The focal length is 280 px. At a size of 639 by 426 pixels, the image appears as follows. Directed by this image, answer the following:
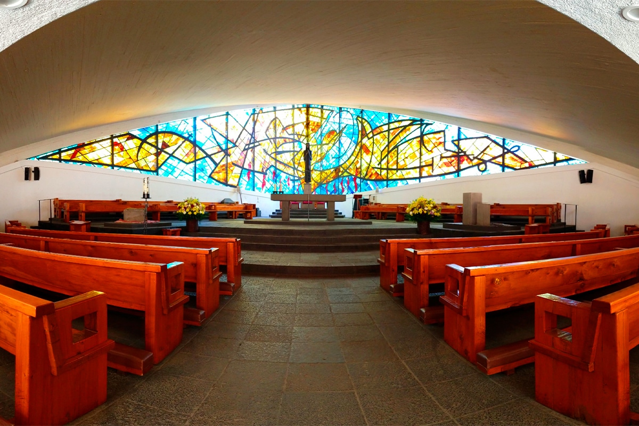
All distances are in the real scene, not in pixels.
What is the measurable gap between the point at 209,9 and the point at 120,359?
2958mm

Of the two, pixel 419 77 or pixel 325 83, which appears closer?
pixel 419 77

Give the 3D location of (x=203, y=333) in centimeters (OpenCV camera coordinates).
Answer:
(-80, 84, 192)

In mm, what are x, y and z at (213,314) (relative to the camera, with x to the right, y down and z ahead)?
(-853, 819, 2230)

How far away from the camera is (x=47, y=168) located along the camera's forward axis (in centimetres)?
764

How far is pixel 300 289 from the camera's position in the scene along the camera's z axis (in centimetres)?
285

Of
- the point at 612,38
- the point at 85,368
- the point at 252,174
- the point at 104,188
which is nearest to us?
the point at 85,368

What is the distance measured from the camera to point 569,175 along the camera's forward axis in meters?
8.10

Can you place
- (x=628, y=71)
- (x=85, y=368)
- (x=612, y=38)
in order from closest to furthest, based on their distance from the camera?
(x=85, y=368) < (x=612, y=38) < (x=628, y=71)

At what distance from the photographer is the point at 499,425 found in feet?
3.67

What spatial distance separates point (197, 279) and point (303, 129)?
43.4 feet

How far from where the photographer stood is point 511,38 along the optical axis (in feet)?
8.95

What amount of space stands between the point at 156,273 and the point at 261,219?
582cm

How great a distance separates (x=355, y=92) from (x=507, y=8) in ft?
12.2

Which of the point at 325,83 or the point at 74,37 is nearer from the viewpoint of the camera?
the point at 74,37

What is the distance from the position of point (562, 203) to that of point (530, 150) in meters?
2.22

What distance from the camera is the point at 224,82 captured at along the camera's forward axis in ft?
16.3

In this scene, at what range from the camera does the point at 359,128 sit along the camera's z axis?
1410 centimetres

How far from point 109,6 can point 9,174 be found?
7648 mm

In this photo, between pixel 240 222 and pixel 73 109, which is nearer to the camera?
pixel 73 109

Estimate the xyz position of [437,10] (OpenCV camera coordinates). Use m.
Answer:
(1.11, -1.91, 2.61)

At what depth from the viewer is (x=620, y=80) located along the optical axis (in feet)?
8.61

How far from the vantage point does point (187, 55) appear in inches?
140
